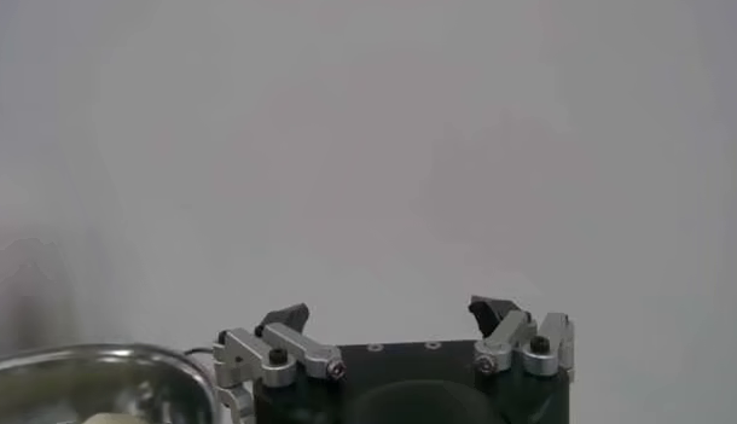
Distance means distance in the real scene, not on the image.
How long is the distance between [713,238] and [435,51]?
306 mm

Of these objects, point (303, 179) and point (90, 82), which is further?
point (90, 82)

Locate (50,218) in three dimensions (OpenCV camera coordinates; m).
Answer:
(-0.705, 0.013, 0.873)

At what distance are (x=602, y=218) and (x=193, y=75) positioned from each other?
0.583m

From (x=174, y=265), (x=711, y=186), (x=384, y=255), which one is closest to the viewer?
(x=711, y=186)

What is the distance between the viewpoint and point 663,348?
0.360m

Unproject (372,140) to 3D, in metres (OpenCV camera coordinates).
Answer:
(0.005, -0.083, 0.464)

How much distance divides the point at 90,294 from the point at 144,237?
24.2 centimetres

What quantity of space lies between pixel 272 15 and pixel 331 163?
8.48 inches

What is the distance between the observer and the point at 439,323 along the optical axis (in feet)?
1.489

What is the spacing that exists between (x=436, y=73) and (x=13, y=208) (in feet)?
3.424

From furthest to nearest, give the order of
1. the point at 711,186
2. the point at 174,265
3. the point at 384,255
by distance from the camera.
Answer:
the point at 174,265
the point at 384,255
the point at 711,186

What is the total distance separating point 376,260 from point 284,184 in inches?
6.51

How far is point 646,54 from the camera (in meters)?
0.336

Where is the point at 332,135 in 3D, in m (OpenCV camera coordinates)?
(-0.044, -0.093, 0.492)

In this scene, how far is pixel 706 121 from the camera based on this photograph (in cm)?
32.6

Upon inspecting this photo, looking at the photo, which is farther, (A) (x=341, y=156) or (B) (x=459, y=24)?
(A) (x=341, y=156)

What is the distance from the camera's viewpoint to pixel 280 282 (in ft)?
1.849

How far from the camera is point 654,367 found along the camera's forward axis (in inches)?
14.38

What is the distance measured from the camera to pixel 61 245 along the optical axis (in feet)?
2.853

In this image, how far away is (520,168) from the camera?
39.3 centimetres

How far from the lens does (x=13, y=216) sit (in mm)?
931
